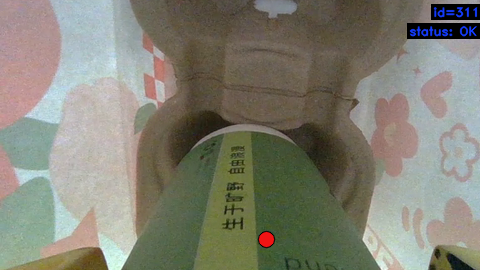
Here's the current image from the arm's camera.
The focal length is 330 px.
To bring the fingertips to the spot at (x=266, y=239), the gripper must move 0.0 inches to the left, 1.0 inches up and 0.7 inches back.
